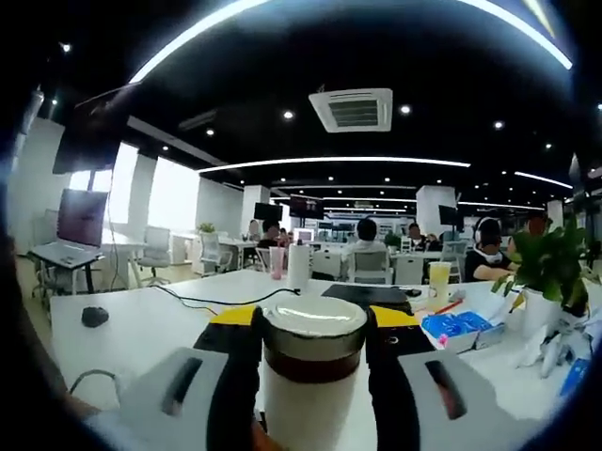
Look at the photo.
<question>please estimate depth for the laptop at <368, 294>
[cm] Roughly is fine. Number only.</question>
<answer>72</answer>
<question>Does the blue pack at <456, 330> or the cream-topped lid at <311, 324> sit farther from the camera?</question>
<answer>blue pack</answer>
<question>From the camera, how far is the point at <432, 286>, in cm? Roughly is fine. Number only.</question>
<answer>58</answer>
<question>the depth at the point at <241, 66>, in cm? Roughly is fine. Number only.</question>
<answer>181</answer>
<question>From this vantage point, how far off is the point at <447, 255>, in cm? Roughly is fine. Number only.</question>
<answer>226</answer>
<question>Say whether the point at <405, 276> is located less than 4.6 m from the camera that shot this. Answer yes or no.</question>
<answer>yes</answer>
